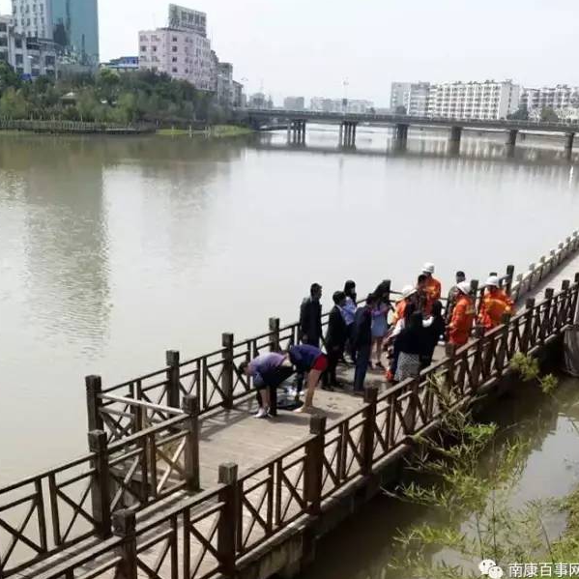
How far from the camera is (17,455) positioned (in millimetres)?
9354

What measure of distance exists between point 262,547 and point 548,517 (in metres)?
3.63

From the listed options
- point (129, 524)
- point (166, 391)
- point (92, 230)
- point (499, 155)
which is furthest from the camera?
point (499, 155)

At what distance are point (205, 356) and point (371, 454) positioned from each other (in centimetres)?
245

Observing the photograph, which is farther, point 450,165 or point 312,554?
point 450,165

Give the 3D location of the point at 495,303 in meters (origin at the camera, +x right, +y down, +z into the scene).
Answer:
(3.29, 0.22, 10.43)

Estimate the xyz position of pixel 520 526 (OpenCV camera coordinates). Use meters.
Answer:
(2.13, 2.18, 6.00)

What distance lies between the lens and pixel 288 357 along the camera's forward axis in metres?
8.22

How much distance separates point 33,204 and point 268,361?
2518 centimetres

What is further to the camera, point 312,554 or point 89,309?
point 89,309

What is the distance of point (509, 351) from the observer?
1047cm

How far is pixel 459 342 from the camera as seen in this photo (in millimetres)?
9582

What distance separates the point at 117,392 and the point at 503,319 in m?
6.66

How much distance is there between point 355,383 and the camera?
8986mm

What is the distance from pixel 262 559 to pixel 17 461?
16.2ft

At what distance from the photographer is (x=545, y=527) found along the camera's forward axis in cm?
730

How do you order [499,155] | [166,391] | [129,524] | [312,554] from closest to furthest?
[129,524] → [312,554] → [166,391] → [499,155]

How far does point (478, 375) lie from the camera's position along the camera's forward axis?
9.50 m

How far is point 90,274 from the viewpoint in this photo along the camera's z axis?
62.4 feet

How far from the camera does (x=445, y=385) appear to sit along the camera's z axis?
8430 mm

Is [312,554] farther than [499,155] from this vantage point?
No

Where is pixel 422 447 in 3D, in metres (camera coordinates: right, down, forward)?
(1.63, 1.92, 7.97)

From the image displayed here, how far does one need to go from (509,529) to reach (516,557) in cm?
31
